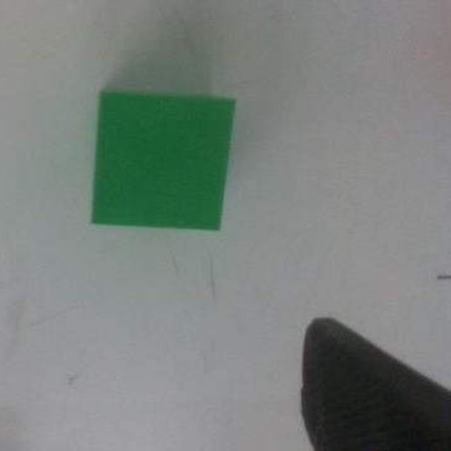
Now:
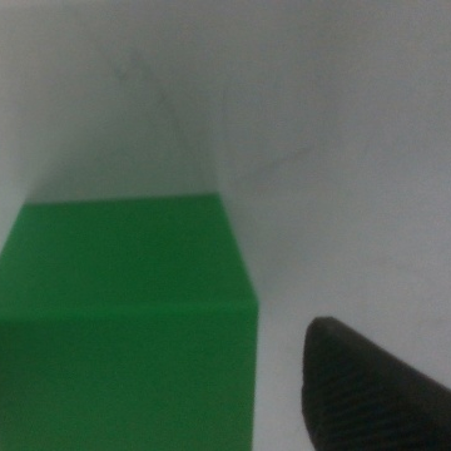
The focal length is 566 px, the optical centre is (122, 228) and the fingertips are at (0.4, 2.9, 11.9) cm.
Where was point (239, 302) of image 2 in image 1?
[223, 96]
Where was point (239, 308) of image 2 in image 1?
[223, 99]
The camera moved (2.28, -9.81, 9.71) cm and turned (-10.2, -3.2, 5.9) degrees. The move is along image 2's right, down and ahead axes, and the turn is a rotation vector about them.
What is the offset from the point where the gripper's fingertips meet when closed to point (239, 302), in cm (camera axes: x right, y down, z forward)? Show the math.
Match in image 1: (223, 96)
Lens distortion: small
Without the rotation = (223, 96) rotated by (10.2, 3.2, -5.9) degrees = (243, -31)
Shift in y = -31 - 302 = -333 px
Pixels from centre = -31 - 228 = -259 px
Depth = (focal length * move down - pixels from centre * move ahead) / shift = (566 * (-9.81) - (-259) * 9.71) / (-333) = (-5552.46 - (-2514.89)) / (-333) = -3037.57 / (-333) = 9.1 cm
Right of the camera = (x - centre x) * depth / focal length = (239 - 122) * 9.1 / 566 = 1.9 cm
Down from the camera = (y - centre y) * depth / focal length = (302 - 228) * 9.1 / 566 = 1.2 cm
From the fingertips = (right, down, depth) - fingertips = (1.9, 1.2, 9.1) - (0.4, 2.9, 11.9) = (1.5, -1.7, -2.8) cm
Between the fingers? no
